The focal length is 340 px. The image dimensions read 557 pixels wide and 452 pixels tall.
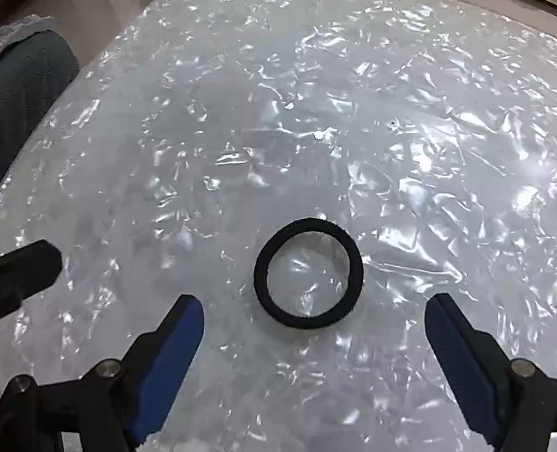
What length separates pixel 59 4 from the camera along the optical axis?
4.633ft

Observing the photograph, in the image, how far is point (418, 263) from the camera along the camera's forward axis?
0.153 metres

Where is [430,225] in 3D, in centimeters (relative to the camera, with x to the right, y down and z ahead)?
(7.6, 0.0, 15.9)

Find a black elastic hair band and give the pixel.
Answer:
(262, 277)

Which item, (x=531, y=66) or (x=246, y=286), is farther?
(x=531, y=66)

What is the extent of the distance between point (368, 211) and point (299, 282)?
0.049 meters

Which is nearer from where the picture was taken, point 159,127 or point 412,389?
point 412,389

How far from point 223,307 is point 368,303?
0.068 meters

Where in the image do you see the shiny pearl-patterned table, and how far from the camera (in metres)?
(395, 95), 0.194 metres

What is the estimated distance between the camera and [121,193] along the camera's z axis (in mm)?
195

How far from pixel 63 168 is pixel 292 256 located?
0.596 feet

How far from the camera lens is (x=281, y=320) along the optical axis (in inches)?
5.93

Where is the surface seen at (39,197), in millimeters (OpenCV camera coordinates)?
(-177, -18, 207)

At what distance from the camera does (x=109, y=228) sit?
187mm

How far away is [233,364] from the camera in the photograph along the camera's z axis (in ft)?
0.487

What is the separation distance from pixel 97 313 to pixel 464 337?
0.175 meters

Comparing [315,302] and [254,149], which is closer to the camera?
[315,302]

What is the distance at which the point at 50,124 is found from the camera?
23.8 centimetres

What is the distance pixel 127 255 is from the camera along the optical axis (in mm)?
178
